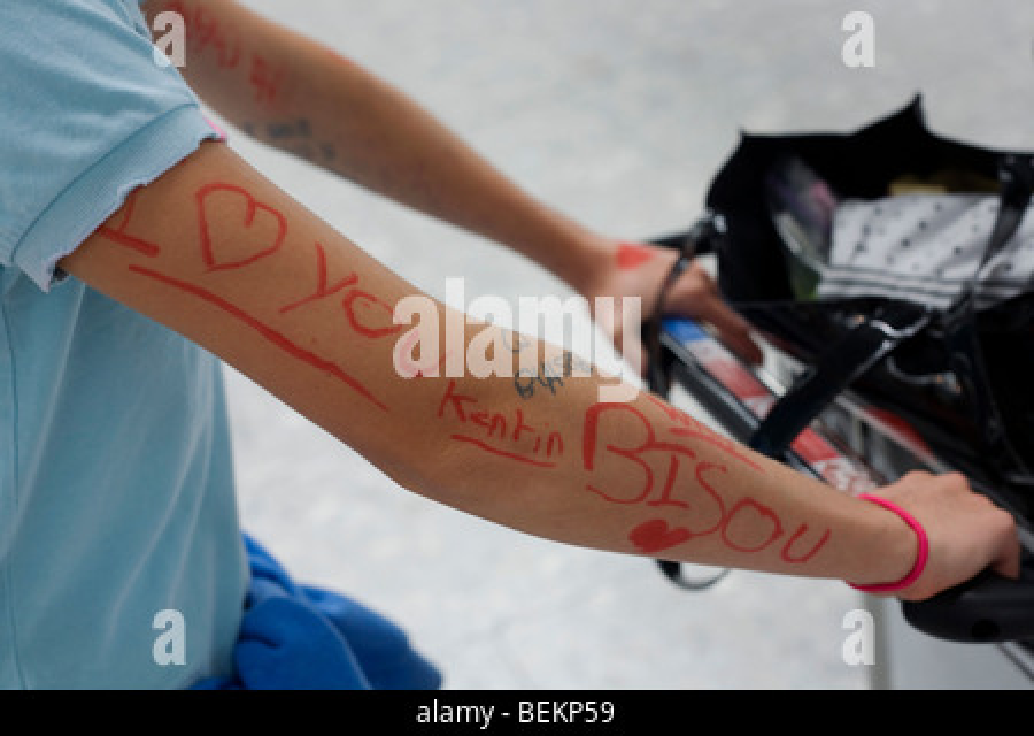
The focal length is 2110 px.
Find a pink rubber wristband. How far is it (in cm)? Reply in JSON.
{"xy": [917, 560], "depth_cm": 131.1}
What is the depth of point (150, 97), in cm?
107.7
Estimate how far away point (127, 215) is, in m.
1.077
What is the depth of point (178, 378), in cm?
133.1
